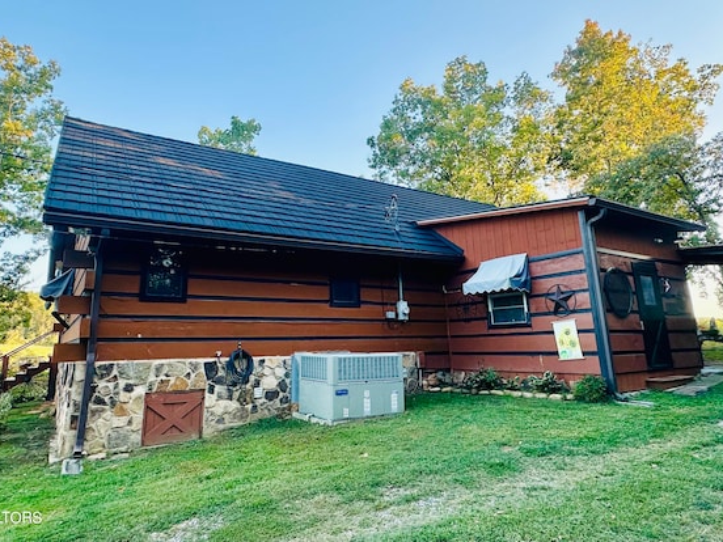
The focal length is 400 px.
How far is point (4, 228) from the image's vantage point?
14460mm

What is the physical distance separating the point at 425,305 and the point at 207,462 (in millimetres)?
5578

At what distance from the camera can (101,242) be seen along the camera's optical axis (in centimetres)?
525

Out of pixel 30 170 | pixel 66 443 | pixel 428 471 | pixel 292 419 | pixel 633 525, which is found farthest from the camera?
pixel 30 170

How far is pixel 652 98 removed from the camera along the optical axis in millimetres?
18884

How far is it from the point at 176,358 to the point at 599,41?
2364cm

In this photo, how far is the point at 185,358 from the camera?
5.74 metres

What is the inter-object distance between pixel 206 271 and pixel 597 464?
546cm

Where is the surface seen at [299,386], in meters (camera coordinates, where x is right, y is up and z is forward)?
(-1.01, -1.88, 6.48)

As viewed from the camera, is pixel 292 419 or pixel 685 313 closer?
pixel 292 419

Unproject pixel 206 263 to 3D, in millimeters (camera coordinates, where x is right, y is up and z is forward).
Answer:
(-2443, 112, 6237)

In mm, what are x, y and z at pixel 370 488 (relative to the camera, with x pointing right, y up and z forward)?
(62, -1694, 3129)

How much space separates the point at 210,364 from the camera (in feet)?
19.4

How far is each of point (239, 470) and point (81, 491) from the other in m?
1.41

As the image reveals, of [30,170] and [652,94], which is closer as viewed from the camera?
[30,170]

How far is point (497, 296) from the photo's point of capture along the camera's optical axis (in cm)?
808

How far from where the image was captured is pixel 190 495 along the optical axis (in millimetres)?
3257

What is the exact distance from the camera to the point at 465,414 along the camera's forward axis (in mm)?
5740

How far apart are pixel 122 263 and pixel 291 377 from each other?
307cm

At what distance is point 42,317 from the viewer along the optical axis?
33411 millimetres

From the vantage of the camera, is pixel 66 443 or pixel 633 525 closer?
pixel 633 525

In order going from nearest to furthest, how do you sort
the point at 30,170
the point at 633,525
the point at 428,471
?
the point at 633,525 → the point at 428,471 → the point at 30,170

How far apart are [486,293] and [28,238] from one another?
1707 centimetres
